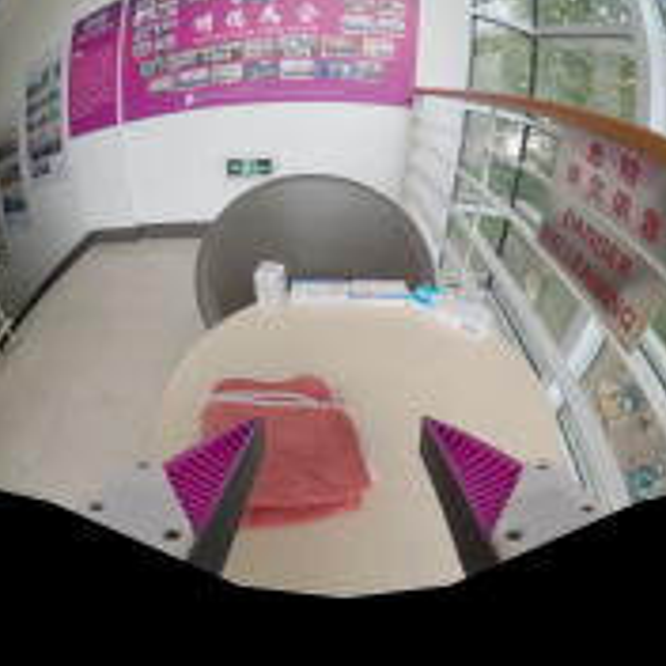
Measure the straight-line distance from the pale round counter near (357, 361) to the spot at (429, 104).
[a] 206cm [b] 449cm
[a]
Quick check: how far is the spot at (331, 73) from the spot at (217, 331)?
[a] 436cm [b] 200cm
[b]
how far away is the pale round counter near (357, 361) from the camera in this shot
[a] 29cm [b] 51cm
[b]
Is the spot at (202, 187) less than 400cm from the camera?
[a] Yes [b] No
[a]
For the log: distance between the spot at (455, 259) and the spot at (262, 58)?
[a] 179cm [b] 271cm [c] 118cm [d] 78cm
[a]
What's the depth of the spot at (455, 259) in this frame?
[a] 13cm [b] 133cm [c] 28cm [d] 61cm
[b]
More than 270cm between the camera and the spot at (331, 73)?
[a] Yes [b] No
[b]
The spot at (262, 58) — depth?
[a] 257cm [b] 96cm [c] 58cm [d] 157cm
[d]
